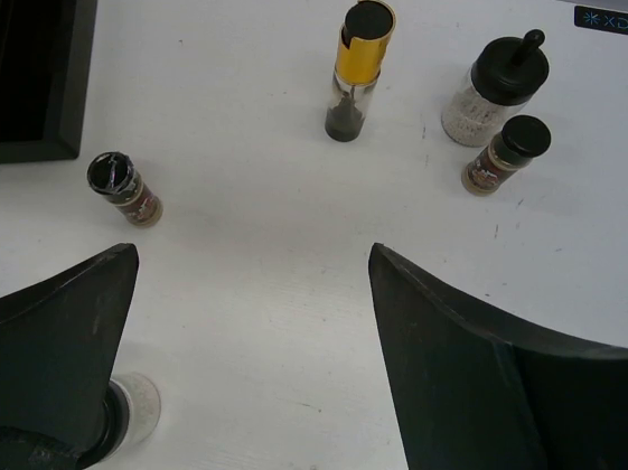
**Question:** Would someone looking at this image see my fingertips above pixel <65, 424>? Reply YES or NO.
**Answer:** YES

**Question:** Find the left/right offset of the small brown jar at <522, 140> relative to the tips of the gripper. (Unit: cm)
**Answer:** 22.4 centimetres to the right

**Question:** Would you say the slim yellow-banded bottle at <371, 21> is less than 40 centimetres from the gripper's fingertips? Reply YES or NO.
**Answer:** YES

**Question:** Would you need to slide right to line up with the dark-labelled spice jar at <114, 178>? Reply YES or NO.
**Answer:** NO

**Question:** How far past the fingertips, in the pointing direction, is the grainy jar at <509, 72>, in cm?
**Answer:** 26.5 centimetres

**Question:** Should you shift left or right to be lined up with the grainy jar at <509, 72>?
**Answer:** Right

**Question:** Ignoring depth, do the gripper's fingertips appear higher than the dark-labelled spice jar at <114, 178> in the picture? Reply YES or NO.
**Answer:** NO

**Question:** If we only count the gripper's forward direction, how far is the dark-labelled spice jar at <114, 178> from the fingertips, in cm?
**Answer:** 17.7 centimetres

